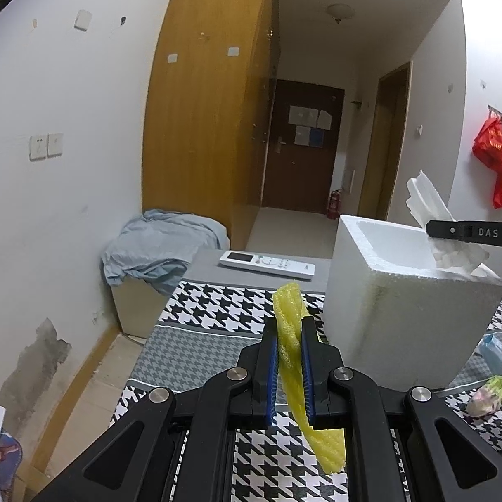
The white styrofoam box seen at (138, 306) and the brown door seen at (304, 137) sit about 132.7 inches from each other.
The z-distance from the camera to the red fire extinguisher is 149.8 inches.
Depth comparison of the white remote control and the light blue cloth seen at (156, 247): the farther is the light blue cloth.
